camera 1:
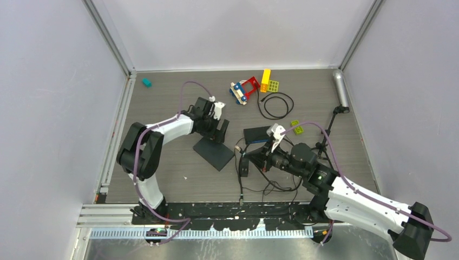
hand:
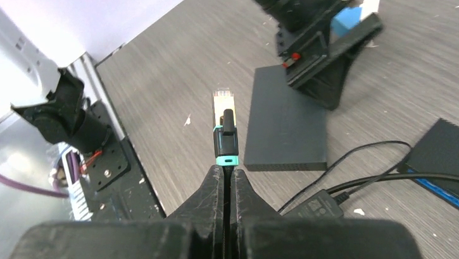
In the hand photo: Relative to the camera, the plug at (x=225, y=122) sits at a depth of 142 mm.
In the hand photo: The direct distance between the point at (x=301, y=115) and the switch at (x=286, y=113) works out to 19 mm.
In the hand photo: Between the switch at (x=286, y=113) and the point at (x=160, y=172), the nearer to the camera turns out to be the switch at (x=286, y=113).
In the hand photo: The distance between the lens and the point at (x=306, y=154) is 316 mm.
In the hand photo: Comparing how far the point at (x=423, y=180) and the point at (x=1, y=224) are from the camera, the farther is the point at (x=1, y=224).
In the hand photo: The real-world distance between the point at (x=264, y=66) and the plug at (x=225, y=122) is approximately 326 mm.
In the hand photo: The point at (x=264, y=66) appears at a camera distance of 447 mm.
